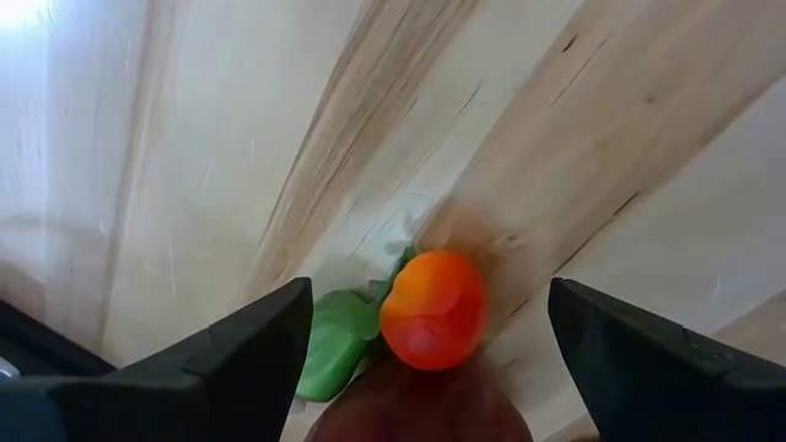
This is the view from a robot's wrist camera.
For alignment with the green leaf at <357, 317>, what lateral step should the arm take?

Left by 2.3 cm.

How much does the wrist need to advance for the fingertips to be even with the green leaf at <357, 317>?

Approx. 1.4 cm.

